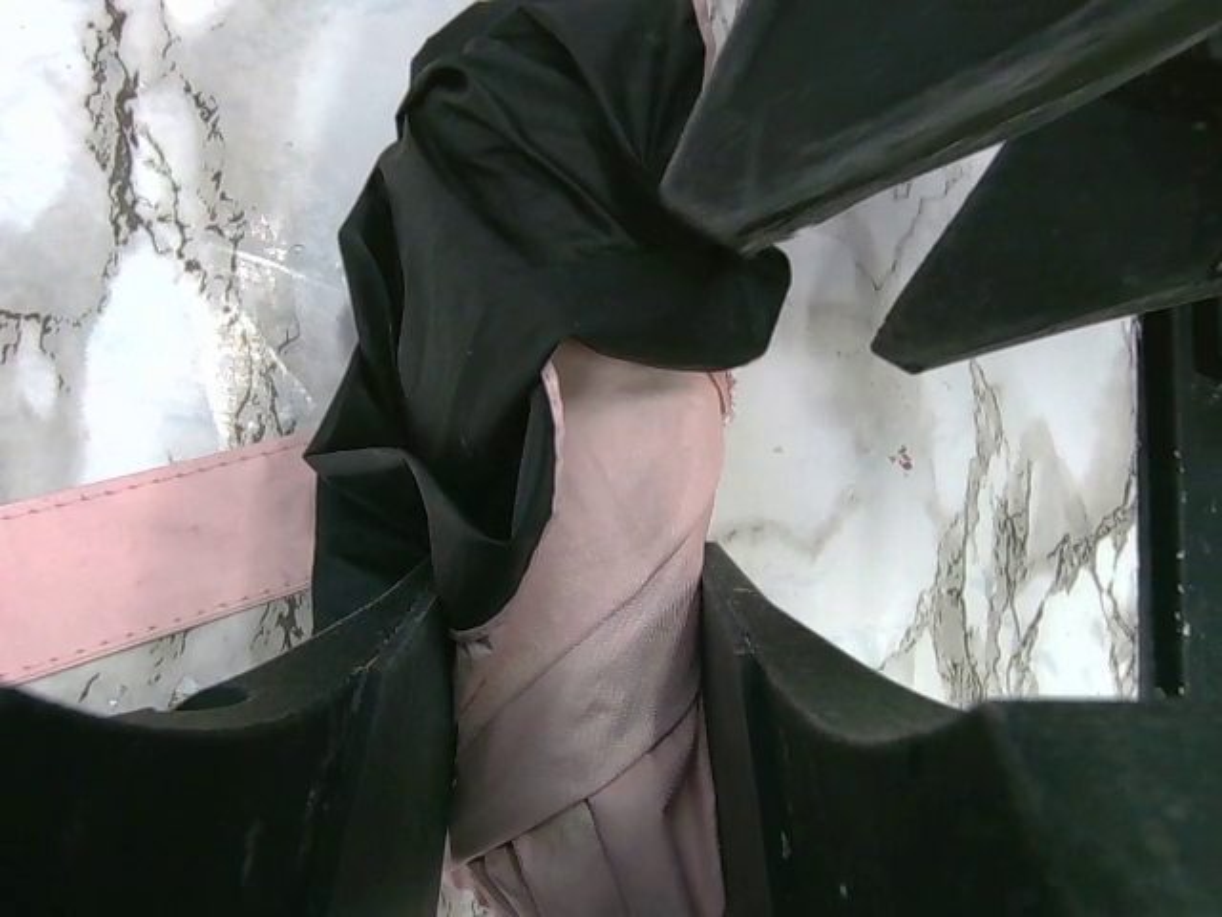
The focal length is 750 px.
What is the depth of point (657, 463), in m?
0.116
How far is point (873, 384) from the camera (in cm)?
21.1
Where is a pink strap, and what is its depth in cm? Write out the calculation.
Location: (125, 562)
Edges: (132, 476), (170, 632)
Size in the image = √((170 - 132)² + (632 - 476)²) = 161 px
Physical size ≈ 2.9 cm
Depth = focal length · physical size / size in the image = 750 · 2.9 / 161 = 13.5 cm
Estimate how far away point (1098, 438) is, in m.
0.251
